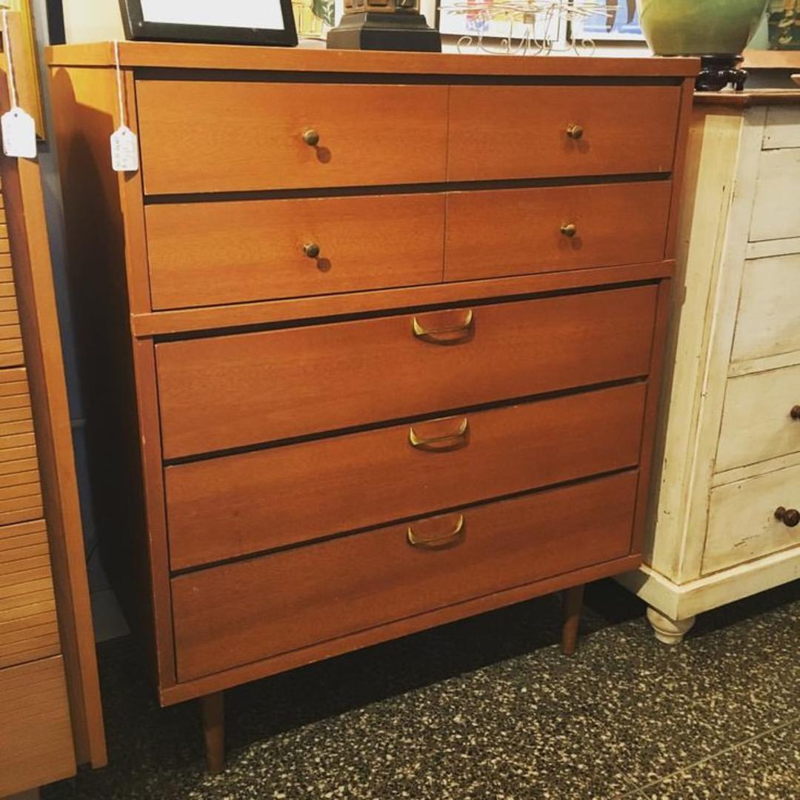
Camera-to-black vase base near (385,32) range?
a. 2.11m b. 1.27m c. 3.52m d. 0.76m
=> a
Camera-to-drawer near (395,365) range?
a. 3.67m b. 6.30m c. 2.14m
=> c
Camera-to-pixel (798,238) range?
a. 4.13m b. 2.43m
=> b
